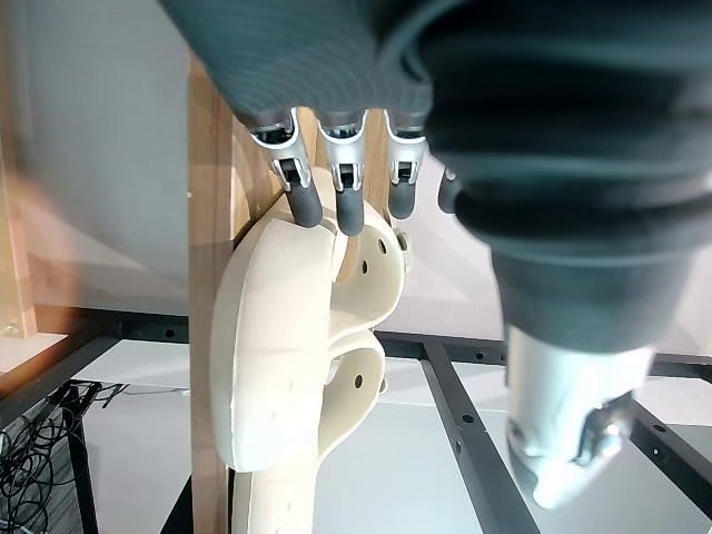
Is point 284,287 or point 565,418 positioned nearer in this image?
point 565,418

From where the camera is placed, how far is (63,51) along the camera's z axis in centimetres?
26.3

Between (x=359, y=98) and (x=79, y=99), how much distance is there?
0.33 metres

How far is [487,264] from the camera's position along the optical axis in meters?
0.40

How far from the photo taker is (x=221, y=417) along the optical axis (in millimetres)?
114

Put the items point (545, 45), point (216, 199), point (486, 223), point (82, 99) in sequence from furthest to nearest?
point (82, 99) → point (216, 199) → point (486, 223) → point (545, 45)

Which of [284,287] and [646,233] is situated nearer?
[646,233]

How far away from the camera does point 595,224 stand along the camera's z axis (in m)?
0.05

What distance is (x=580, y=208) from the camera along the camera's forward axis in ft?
0.17

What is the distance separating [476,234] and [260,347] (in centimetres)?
8.2

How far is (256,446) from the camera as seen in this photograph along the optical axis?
0.401ft

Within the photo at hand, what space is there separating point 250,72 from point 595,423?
0.343ft

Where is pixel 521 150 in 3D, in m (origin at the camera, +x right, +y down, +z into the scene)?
(0.022, -0.018, 0.048)

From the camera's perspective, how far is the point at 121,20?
262 millimetres

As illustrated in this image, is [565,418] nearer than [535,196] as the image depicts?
No

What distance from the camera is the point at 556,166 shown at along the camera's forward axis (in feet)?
0.16

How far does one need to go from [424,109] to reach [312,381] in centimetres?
10.5

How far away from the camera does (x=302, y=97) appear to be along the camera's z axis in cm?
6.9

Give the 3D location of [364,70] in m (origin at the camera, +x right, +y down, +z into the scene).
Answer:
(0.000, -0.036, 0.060)

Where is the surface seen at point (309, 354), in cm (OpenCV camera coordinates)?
(-2.2, 3.1, 12.9)

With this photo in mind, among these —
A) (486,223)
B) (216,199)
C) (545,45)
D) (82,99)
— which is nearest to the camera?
(545,45)

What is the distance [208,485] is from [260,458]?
36mm

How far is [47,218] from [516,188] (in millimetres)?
405
